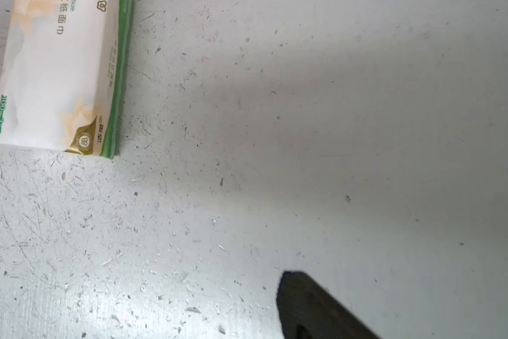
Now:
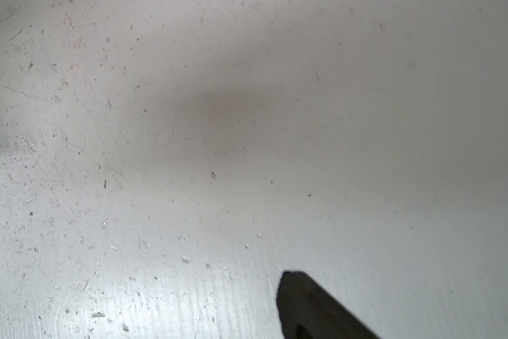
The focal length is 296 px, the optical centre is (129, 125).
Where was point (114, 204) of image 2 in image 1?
[229, 204]
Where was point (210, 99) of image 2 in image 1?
[356, 121]
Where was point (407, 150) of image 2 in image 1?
out of view
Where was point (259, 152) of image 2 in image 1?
[406, 187]
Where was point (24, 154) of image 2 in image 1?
[137, 134]
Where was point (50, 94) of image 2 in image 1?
[174, 82]
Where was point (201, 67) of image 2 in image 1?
[350, 86]
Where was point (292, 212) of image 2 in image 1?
[436, 257]
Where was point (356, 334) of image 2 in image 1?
on the gripper
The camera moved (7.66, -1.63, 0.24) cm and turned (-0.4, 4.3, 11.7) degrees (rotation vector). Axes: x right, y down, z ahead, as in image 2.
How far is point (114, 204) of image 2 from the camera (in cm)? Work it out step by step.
Match in image 1: (229, 204)
Lens distortion: small, but non-square pixels can throw off triangulation
Estimated depth ≈ 22.0 cm
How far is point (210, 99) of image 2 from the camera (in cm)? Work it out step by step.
Match in image 1: (356, 121)
Lens distortion: small
Corrected for the turn = (356, 121) rotated by (0.4, -4.3, -11.7) degrees = (317, 78)
Shift in x = 317 − 210 = 107 px
Pixels from centre = 317 − 129 = 188 px
Depth = (focal length × move right − pixels from centre × move ahead) ÷ shift = (296 × 7.66 − 188 × 0.24) ÷ 107 = (2267.36 − 45.12) ÷ 107 = 2222.24 ÷ 107 = 20.8 cm
